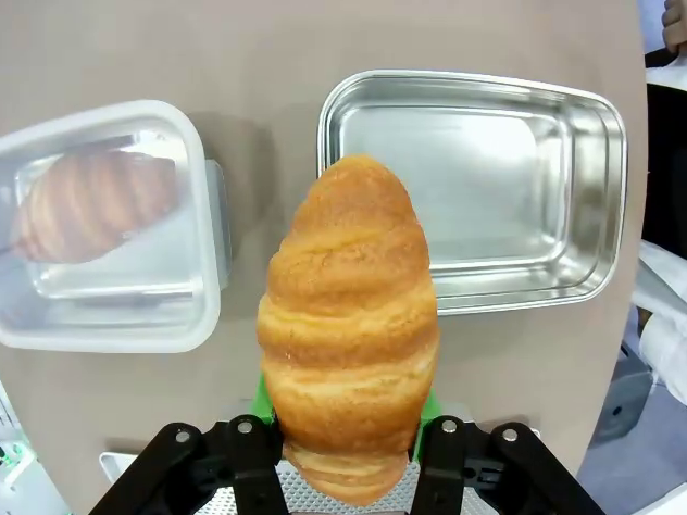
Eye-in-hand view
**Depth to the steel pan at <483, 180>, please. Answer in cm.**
Approx. 24.5cm.

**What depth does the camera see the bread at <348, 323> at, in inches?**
Approx. 3.9in.

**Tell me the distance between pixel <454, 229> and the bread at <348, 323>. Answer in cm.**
Approx. 17.3cm.

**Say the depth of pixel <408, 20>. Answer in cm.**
Approx. 21.5cm.

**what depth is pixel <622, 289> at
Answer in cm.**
Approx. 27.7cm.

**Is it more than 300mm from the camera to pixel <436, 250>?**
No.

